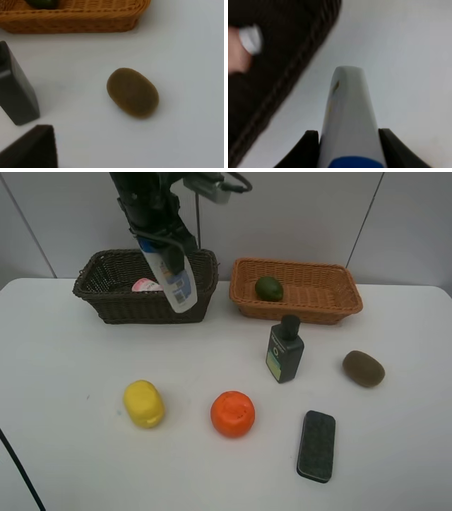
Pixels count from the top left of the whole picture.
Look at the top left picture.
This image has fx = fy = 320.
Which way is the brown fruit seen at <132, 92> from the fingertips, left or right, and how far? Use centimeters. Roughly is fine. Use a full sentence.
For the fingers to line up with the brown fruit seen at <132, 92>, the hand should shift 3 cm left.

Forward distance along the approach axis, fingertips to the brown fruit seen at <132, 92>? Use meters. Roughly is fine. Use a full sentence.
Looking down the gripper's axis, the fingertips are behind the brown fruit seen at <132, 92> by 0.28 m.

